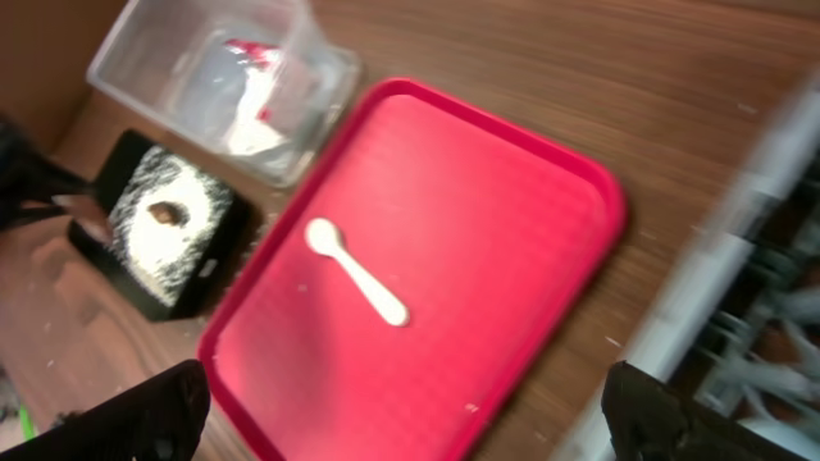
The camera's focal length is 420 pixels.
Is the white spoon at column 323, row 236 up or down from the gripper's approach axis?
down

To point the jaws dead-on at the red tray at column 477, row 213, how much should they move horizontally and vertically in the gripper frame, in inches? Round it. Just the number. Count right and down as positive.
[3, 3]

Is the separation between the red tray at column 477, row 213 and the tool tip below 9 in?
Nope

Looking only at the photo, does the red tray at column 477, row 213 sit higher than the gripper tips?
Yep

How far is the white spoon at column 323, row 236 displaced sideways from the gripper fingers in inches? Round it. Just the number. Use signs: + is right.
-4

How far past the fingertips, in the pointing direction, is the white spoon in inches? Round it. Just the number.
13

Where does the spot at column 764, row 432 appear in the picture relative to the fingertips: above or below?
Below

